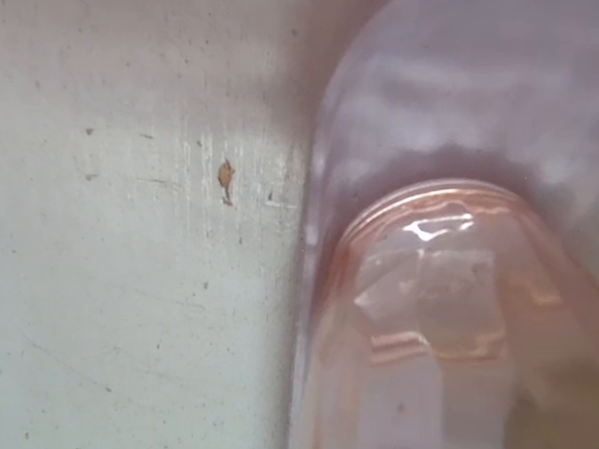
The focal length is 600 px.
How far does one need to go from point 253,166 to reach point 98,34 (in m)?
0.041

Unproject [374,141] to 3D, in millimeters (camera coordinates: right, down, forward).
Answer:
(16, -16, 126)

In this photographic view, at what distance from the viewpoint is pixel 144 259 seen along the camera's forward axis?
0.482 feet

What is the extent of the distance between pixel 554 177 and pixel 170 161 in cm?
8.3

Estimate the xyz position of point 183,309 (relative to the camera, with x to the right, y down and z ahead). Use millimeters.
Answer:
(-31, 21, 156)

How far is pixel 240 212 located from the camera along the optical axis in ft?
0.456

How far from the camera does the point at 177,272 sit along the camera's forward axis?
0.149 m

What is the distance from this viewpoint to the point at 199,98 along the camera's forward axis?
124mm

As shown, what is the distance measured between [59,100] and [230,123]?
0.119 ft

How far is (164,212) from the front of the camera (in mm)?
139

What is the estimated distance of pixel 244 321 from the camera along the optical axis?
158 millimetres

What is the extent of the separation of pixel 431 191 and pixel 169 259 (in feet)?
0.212

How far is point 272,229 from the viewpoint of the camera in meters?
0.141

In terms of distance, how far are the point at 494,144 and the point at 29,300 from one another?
0.121 m

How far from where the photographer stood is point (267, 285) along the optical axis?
0.151m

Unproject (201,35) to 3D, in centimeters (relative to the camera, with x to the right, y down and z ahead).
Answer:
(-1.9, -3.5, 11.7)

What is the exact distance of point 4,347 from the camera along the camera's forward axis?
16.5 centimetres

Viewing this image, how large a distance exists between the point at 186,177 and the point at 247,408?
75mm
